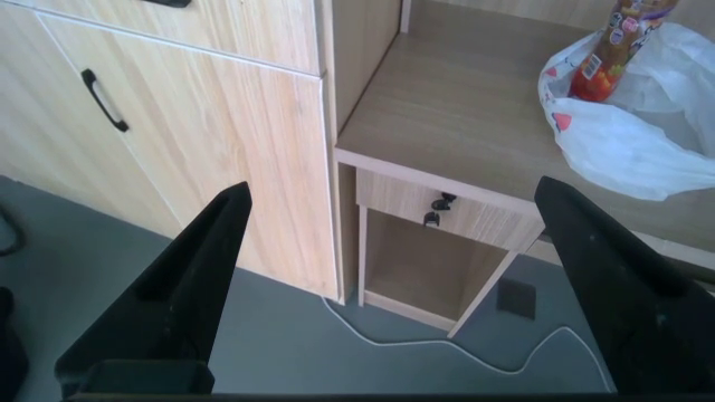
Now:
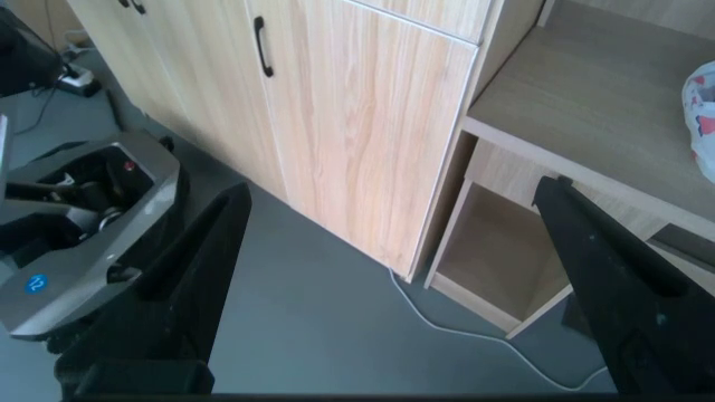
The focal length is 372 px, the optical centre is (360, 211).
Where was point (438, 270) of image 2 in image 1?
[366, 288]
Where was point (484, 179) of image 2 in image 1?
[375, 203]
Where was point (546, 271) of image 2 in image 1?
[470, 265]
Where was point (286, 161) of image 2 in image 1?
[179, 211]
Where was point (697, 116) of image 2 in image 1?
[552, 113]
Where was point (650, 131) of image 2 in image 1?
[519, 129]
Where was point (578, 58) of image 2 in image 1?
[444, 61]
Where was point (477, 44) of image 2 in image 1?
[319, 75]
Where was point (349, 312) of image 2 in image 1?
[286, 350]
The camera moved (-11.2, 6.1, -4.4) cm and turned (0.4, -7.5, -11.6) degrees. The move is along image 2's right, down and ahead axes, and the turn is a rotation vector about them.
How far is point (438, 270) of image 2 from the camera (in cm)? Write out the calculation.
Match in image 1: (366, 288)
Lens distortion: small
Corrected for the turn = (366, 288) rotated by (-0.4, 7.5, 11.6) degrees = (399, 296)
Shift in x = 399 - 438 = -39 px
Pixels from centre = 399 - 360 = 39 px
Depth = (focal length * move right - pixels from centre * move ahead) / shift = (372 * (-11.2) - 39 * (-4.4)) / (-39) = (-4166.4 - (-171.6)) / (-39) = -3994.8 / (-39) = 102.4 cm
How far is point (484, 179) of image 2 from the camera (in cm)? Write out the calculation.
Match in image 1: (375, 203)
Lens distortion: small
Corrected for the turn = (375, 203) rotated by (-0.4, 7.5, 11.6) degrees = (425, 214)
Shift in x = 425 - 484 = -59 px
Pixels from centre = 425 - 360 = 65 px
Depth = (focal length * move right - pixels from centre * move ahead) / shift = (372 * (-11.2) - 65 * (-4.4)) / (-59) = (-4166.4 - (-286)) / (-59) = -3880.4 / (-59) = 65.8 cm
